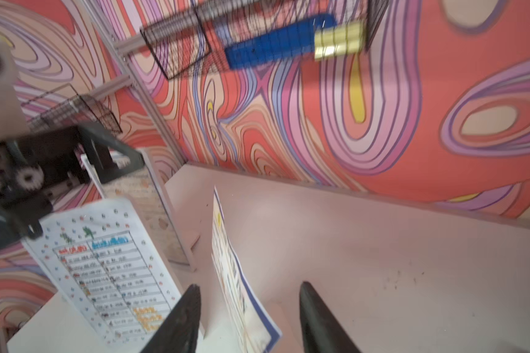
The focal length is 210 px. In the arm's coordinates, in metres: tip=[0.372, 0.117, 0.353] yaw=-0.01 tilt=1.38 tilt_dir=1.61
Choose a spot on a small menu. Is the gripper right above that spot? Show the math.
Small menu: pixel (100, 260)
Where the gripper would land: (266, 320)
Offset right in the image: about -0.308 m
Offset up in the image: about 0.152 m
Image right, in the arm's axes = (cos(yaw), sin(yaw)) = (cos(-0.01), sin(-0.01)) = (1.000, -0.010)
Image up, in the arm's axes = (-sin(yaw), cos(yaw)) = (0.010, 1.000)
Move = offset right * image right + offset up * image up = -0.308 * (1.000, -0.010) + 0.152 * (0.010, 1.000) = (-0.306, 0.155) m
Target = tip + move = (0.372, 0.117) + (-0.306, 0.155) = (0.066, 0.272) m
Length of the move = sqrt((-0.306)^2 + 0.155^2) = 0.343 m
Lined up (within 0.02 m)? 0.343 >= 0.02, so no
